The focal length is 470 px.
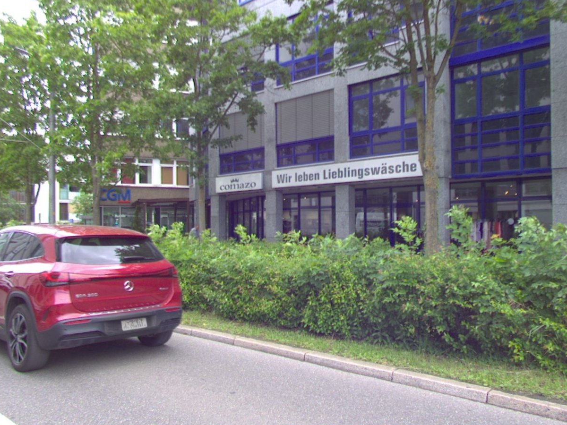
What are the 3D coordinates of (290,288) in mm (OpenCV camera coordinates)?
(107, 1031, 6591)

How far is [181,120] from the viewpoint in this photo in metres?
17.1

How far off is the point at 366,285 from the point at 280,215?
14.4m

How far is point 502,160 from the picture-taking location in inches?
575

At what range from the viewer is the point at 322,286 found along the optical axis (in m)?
6.09

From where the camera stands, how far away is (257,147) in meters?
21.1

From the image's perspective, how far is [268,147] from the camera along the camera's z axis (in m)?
20.6

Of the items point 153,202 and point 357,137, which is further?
point 153,202

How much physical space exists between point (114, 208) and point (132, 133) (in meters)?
11.3

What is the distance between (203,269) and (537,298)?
3387mm

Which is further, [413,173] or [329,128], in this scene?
[329,128]

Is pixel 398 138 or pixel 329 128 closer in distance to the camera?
pixel 398 138

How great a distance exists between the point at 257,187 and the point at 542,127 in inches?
441

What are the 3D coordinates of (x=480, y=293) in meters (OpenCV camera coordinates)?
(2.07, 0.83, 4.90)

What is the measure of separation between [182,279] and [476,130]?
43.1ft

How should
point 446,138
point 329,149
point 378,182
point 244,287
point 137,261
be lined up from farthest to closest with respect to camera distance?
point 329,149, point 378,182, point 446,138, point 244,287, point 137,261

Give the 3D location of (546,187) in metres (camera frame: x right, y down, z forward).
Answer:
(9.03, -0.82, 16.03)

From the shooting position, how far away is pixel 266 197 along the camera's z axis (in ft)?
79.6

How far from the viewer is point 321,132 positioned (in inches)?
738

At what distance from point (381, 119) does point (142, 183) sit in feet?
72.1

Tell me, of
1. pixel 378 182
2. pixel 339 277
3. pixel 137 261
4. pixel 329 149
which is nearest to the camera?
pixel 137 261

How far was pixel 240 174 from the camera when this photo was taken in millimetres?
21631

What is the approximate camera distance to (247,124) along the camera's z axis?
62.7 ft
